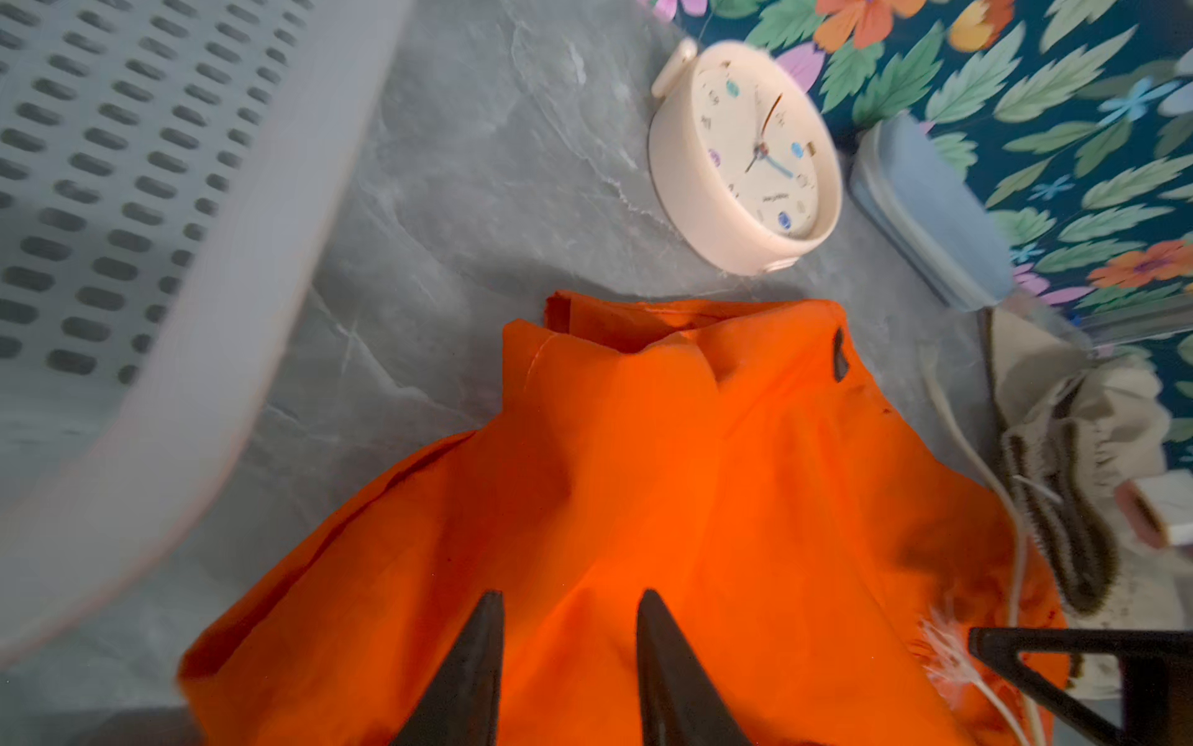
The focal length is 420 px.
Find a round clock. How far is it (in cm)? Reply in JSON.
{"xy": [743, 156], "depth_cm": 24.6}
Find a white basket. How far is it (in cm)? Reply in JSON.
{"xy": [180, 112], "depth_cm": 15.2}
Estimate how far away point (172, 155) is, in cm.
14.7
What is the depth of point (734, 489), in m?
0.220
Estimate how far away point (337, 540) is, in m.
0.134
